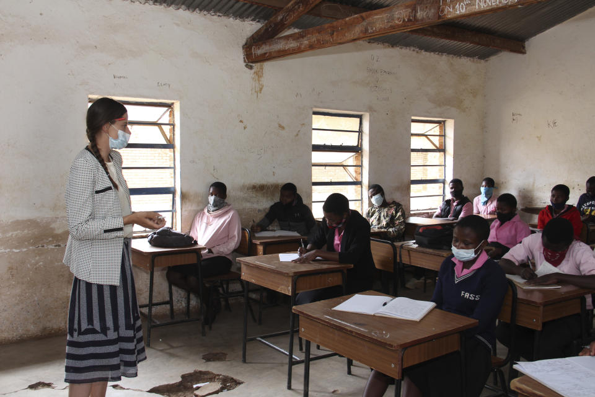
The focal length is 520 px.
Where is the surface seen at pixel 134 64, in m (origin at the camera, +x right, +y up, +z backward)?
(-1.57, 1.29, -4.96)

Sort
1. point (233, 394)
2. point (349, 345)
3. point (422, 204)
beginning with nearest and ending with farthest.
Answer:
point (349, 345) < point (233, 394) < point (422, 204)

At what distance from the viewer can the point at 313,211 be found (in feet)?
21.4

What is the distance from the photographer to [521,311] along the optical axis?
9.46 feet

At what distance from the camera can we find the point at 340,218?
12.5 ft

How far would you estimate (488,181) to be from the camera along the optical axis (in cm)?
768

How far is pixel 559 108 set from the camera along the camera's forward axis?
23.6ft

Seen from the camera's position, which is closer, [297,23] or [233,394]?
[233,394]

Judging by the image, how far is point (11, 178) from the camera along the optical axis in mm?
4430

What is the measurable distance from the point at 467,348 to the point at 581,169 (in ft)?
17.9

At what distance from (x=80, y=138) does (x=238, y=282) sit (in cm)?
226

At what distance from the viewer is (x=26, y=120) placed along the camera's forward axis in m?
4.46

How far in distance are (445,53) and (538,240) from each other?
474 centimetres

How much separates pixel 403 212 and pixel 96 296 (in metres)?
4.61

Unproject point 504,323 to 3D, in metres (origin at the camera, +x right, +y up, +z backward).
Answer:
(1.29, -0.78, -3.21)

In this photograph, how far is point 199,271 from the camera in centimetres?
464

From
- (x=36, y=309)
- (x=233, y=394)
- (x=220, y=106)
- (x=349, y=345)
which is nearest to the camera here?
(x=349, y=345)

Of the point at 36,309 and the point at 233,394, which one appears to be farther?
the point at 36,309

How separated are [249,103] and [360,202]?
2139mm

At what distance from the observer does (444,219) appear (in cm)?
675

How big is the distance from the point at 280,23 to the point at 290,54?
1.13 ft

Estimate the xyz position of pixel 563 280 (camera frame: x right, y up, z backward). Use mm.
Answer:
(1588, -490, -3074)
